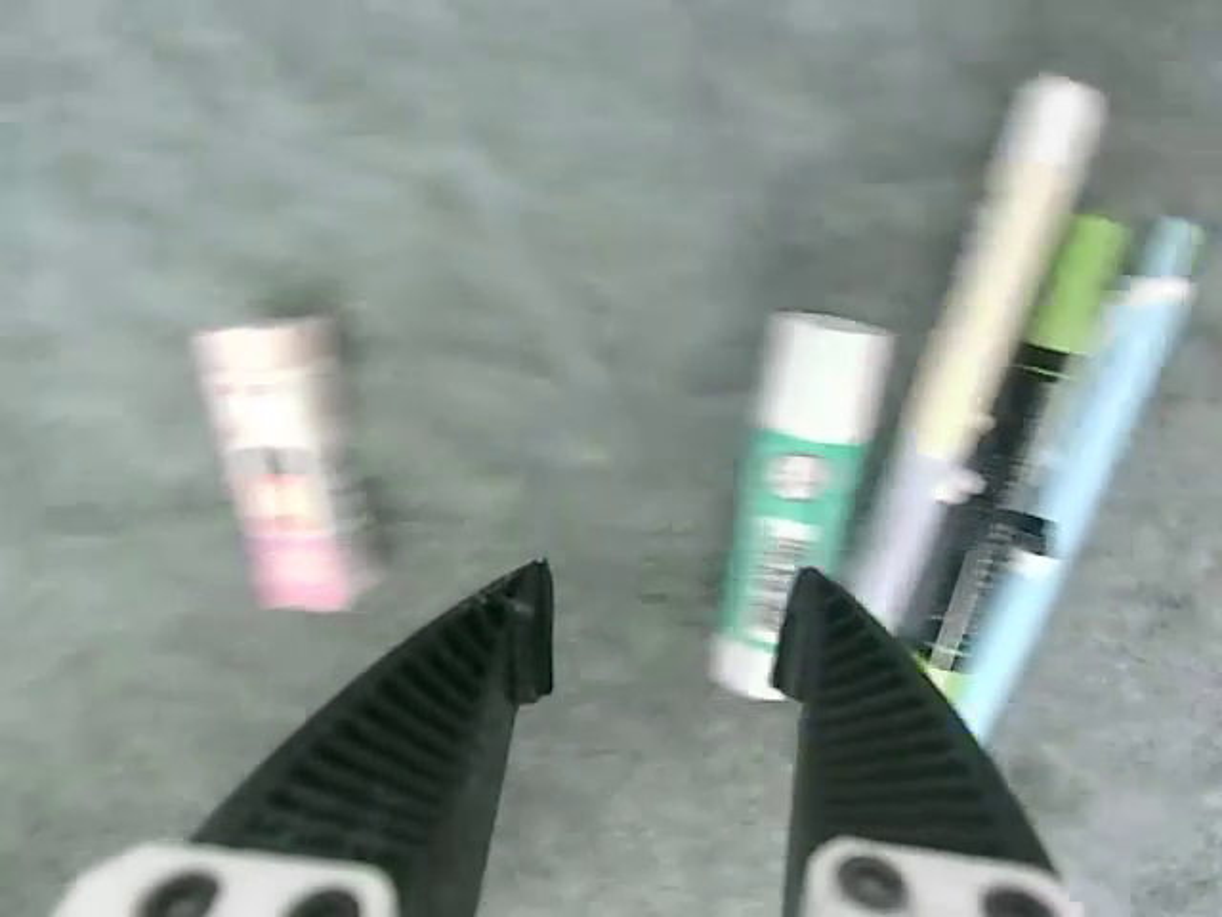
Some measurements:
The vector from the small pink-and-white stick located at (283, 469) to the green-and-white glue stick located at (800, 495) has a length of 4.1 in.
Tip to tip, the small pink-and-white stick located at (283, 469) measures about 2.4 in.
